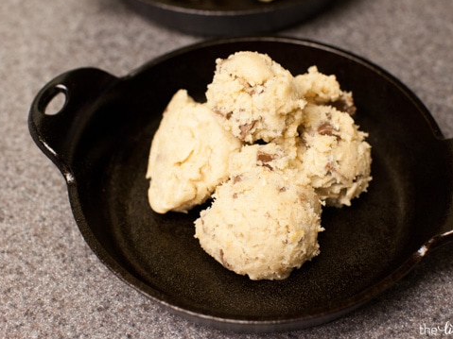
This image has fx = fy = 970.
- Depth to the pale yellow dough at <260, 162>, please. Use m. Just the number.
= 0.391
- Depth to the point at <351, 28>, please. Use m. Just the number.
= 0.543
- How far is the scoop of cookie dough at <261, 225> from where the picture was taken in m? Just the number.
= 0.374
